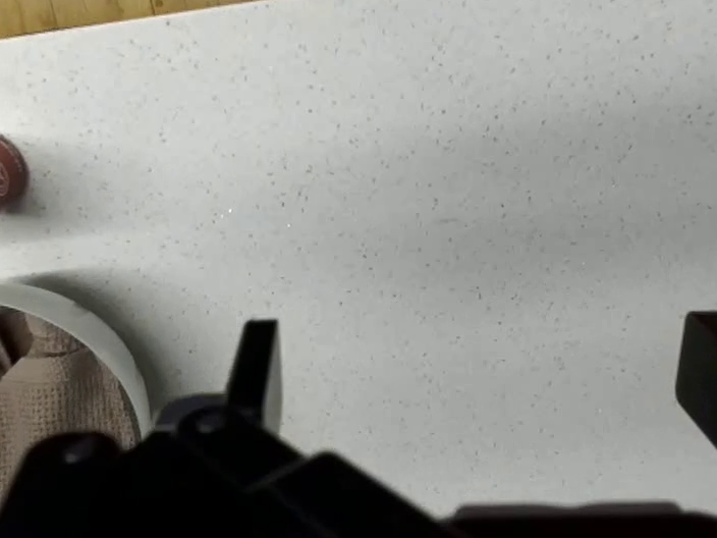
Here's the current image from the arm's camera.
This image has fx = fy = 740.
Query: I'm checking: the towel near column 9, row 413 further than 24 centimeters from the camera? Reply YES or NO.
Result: YES
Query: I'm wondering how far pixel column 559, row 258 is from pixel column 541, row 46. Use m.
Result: 0.146 meters
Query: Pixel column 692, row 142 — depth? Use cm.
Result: 49.4 centimeters
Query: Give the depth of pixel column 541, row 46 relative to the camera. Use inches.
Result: 18.6 inches
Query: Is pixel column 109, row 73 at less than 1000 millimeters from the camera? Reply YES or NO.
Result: YES
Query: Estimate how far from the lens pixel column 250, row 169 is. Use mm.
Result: 502 millimeters
